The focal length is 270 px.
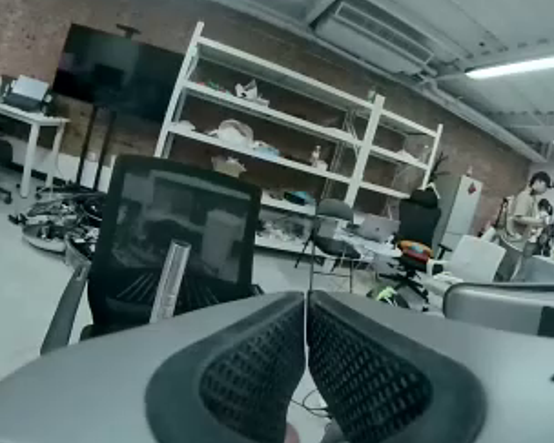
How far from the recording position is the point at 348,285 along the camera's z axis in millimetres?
2812

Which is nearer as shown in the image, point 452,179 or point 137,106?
point 137,106

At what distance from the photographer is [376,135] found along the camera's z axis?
3.501 meters

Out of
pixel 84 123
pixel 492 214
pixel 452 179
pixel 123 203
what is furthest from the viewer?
pixel 492 214

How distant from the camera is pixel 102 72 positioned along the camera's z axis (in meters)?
2.225

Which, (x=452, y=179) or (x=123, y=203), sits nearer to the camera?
(x=123, y=203)

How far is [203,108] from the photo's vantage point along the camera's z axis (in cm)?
292.6

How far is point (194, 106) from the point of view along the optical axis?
2.891 m

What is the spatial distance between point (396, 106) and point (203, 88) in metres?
2.739

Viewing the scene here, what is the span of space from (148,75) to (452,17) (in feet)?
10.499

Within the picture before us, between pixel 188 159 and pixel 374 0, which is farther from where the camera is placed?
pixel 188 159

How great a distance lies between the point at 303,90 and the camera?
2900 millimetres

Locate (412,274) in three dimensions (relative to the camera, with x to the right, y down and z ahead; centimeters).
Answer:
(155.4, 66.4, 304.9)

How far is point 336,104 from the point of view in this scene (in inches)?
123.52

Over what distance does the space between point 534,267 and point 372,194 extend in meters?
2.266

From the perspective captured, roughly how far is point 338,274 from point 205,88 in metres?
2.347

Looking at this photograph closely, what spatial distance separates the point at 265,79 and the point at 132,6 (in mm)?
1806

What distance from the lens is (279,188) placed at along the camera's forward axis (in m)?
3.341

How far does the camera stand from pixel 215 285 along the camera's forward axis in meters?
0.915

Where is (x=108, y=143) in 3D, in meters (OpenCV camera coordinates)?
(-1.847, -0.774, 2.708)

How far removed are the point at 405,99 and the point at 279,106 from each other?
1.957 metres

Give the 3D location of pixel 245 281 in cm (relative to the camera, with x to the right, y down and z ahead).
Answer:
(-10.6, 20.1, 93.6)

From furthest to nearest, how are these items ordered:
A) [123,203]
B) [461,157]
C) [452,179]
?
[461,157] > [452,179] > [123,203]
